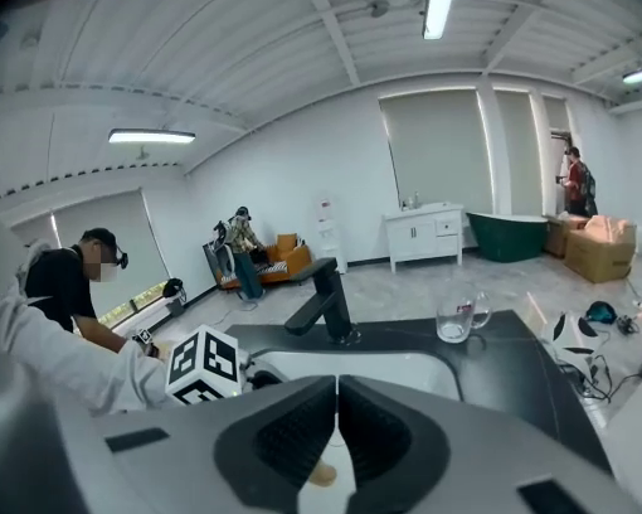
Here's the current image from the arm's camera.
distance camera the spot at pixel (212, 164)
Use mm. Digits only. 3289
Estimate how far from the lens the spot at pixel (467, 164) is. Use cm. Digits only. 217.3
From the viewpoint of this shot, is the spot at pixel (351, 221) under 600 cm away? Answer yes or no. Yes
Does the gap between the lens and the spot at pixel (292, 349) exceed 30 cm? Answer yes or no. Yes
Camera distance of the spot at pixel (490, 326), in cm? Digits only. 26.4
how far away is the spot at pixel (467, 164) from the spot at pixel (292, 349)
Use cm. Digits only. 318.3
